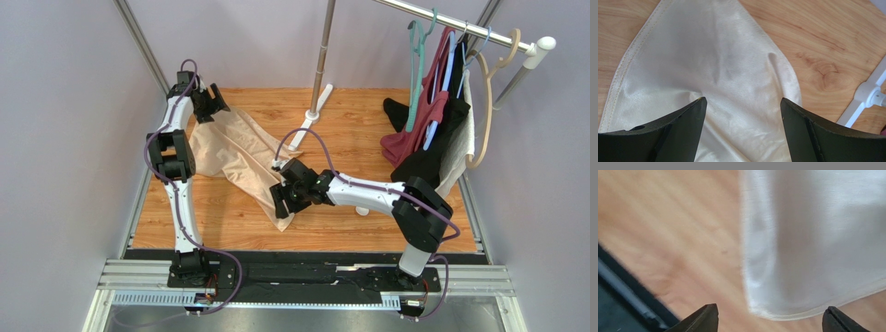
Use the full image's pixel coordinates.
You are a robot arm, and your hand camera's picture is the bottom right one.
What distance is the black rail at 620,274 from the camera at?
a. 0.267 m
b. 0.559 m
a.
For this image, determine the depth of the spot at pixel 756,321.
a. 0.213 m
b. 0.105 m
a.
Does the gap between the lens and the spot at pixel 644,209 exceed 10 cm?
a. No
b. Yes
b.
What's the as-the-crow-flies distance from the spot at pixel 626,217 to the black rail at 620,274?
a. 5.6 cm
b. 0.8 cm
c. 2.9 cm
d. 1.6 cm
a.
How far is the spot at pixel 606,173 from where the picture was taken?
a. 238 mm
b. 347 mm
a.
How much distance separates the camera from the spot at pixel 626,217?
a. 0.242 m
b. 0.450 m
a.
